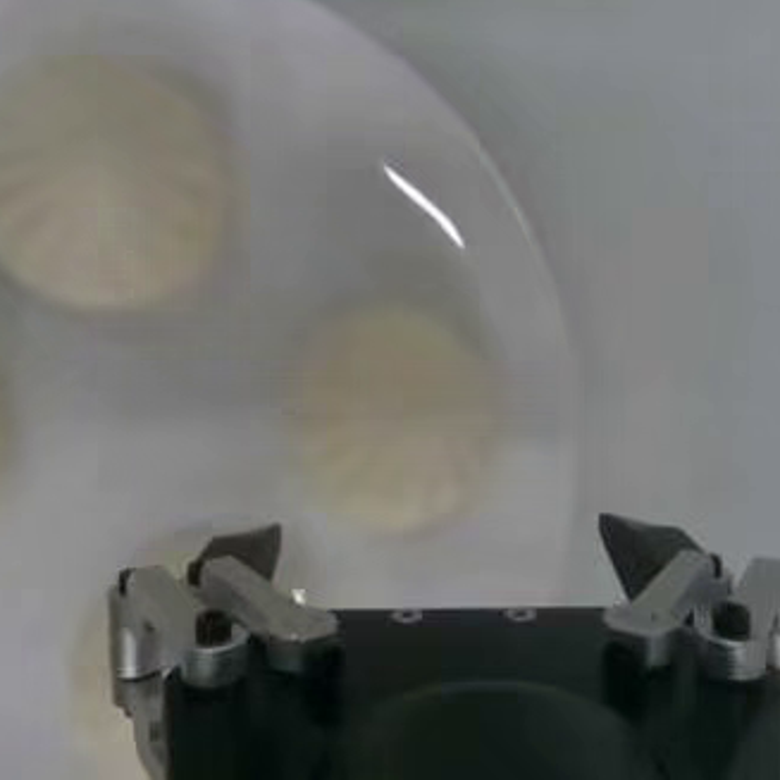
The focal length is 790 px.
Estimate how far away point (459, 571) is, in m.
0.307
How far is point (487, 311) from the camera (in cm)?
30.8
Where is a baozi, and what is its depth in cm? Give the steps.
Pixel: (392, 418)
Edges: (375, 304), (420, 528)
Apparent span = √((420 − 375)² + (528 − 304)²) = 228 px
Actual span ≈ 8.8 cm
Depth = focal length × actual span / apparent span = 790 × 8.8 / 228 = 30.5 cm
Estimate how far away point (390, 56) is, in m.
0.288
